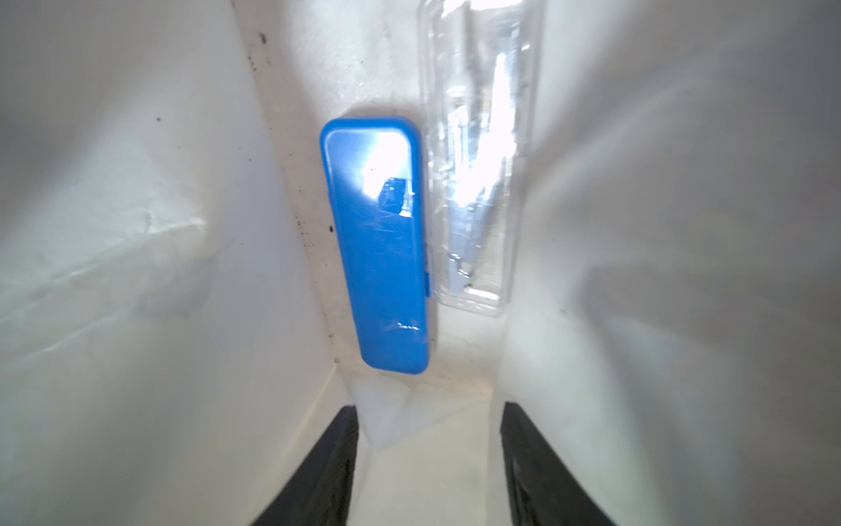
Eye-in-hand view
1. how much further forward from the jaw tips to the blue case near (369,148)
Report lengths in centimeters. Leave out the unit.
8.5
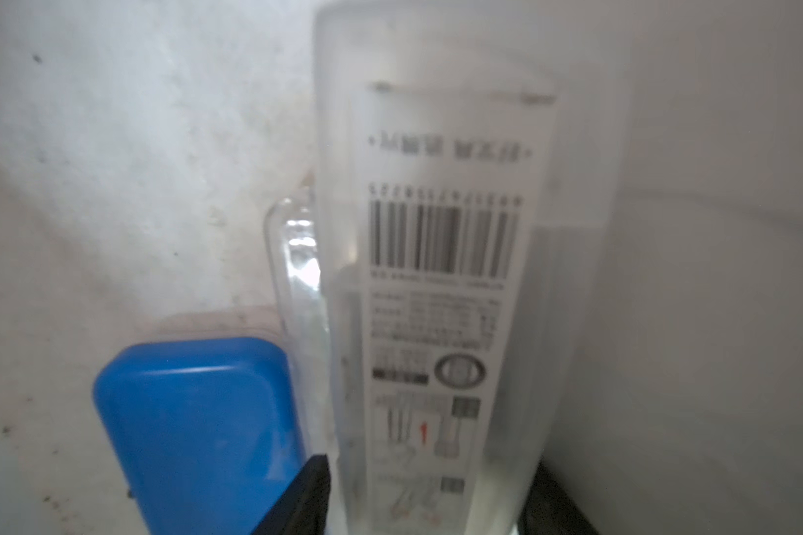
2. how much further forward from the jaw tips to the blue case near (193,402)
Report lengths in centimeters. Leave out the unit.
0.9
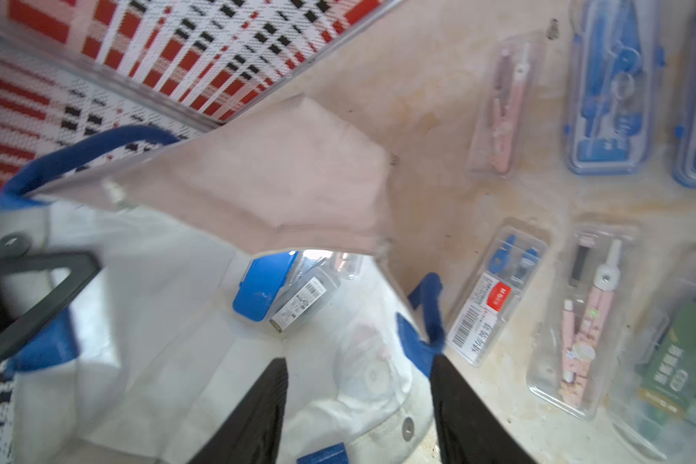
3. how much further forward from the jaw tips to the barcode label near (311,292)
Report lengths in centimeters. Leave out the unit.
21.2
